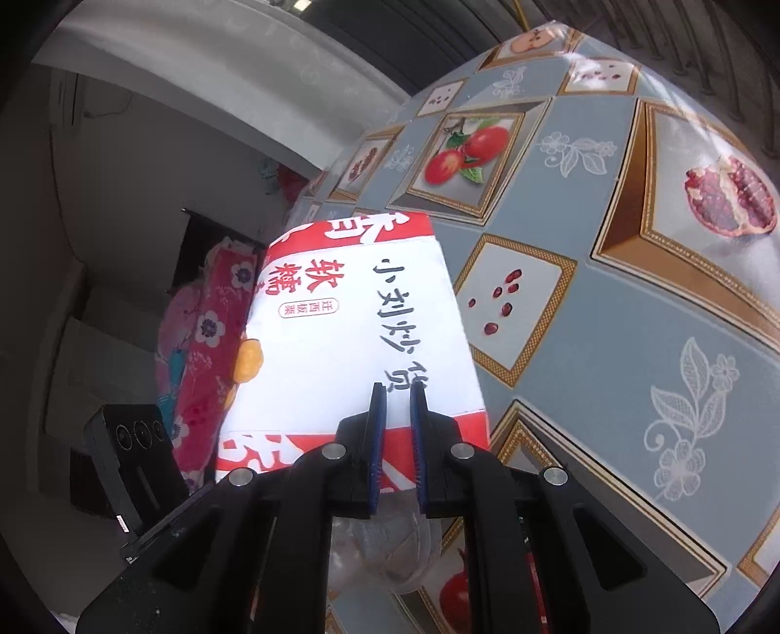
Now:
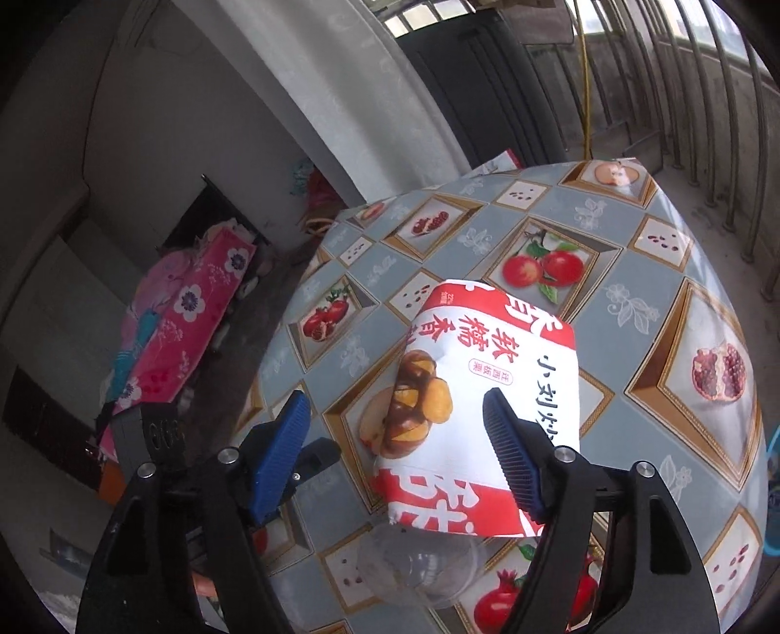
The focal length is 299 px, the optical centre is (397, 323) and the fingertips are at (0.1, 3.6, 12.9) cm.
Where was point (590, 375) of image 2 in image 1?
[539, 249]
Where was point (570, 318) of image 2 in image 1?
[500, 190]
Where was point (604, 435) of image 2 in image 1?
[576, 324]
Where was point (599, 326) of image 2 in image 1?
[540, 185]
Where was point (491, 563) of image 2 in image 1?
[447, 539]
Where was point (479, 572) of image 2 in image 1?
[436, 550]
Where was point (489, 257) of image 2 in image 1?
[411, 169]
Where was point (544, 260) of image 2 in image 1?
[465, 145]
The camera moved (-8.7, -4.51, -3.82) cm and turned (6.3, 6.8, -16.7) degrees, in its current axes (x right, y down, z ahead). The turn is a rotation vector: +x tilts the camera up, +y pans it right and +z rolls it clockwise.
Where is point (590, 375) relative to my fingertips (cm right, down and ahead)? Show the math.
Same point in image 1: (539, 249)
Lens distortion: too large to triangulate
Depth ≈ 20.3 cm
Right of the camera ≈ 15.6 cm
Down from the camera ≈ 4.2 cm
From the fingertips = (right, down, depth) - fingertips = (15.6, 4.2, 20.3) - (0.1, 3.6, 12.9) = (15.5, 0.6, 7.4) cm
Is that point where the fingertips would close? no
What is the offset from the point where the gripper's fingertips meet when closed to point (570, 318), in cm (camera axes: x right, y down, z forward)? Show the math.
Same point in image 1: (500, 190)
Lens distortion: too large to triangulate
Depth ≈ 23.8 cm
Right of the camera ≈ 15.6 cm
Down from the camera ≈ -0.5 cm
From the fingertips = (right, down, depth) - fingertips = (15.6, -0.5, 23.8) - (0.1, 3.6, 12.9) = (15.5, -4.1, 10.9) cm
Is that point where the fingertips would close? no
